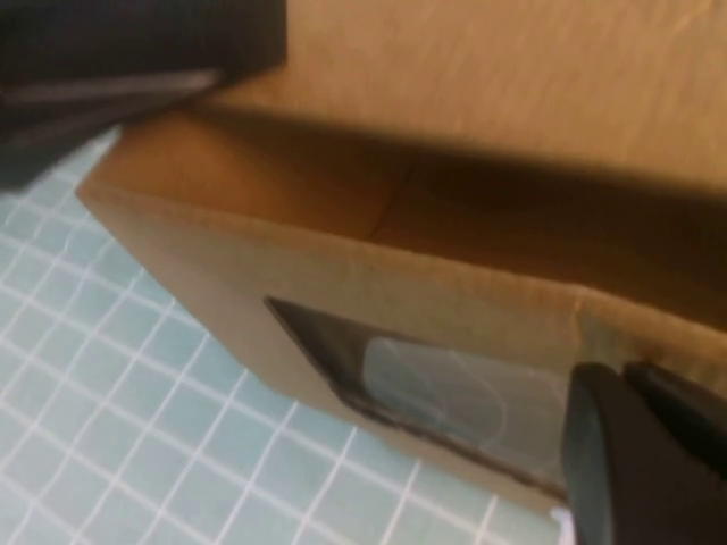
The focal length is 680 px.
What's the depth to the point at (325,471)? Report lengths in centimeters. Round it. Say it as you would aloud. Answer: Forty-three centimetres
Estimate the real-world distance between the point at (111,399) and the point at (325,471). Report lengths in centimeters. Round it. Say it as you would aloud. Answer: Nineteen centimetres
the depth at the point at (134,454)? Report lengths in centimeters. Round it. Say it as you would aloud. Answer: Forty-nine centimetres
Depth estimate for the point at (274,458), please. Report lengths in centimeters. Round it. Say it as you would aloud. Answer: Forty-five centimetres
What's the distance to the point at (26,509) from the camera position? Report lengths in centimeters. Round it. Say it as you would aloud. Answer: Forty-nine centimetres
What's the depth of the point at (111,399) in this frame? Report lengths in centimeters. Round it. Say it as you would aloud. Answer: Fifty-two centimetres
